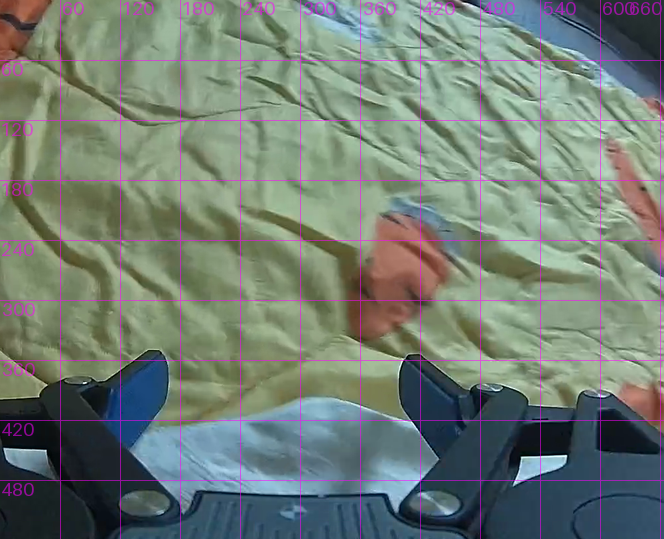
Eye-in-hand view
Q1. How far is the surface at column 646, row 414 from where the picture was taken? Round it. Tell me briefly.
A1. About 26 centimetres from the camera.

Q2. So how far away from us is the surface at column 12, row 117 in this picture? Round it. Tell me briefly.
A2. 18 centimetres or so.

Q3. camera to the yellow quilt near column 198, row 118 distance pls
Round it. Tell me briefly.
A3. About 23 centimetres from the camera.

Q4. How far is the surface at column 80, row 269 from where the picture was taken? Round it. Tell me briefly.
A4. Approximately 16 centimetres.

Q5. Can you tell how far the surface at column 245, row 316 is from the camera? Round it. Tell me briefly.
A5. About 19 centimetres.

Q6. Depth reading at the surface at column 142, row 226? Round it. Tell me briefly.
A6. Roughly 19 centimetres.

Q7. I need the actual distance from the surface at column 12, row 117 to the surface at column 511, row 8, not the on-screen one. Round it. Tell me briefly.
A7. approx 84 centimetres

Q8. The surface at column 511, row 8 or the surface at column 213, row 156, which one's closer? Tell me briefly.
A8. The surface at column 213, row 156 is closest.

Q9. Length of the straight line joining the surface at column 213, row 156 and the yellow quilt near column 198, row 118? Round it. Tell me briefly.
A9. Close to 3 centimetres.

